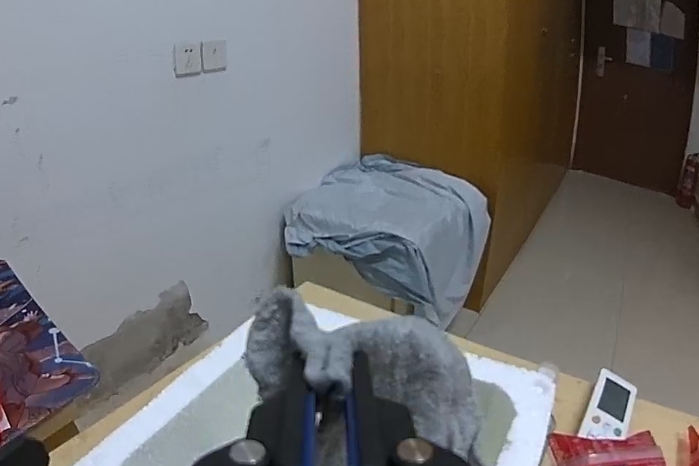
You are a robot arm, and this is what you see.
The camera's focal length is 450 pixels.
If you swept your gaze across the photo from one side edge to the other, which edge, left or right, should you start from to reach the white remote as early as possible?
Right

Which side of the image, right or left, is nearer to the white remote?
Right

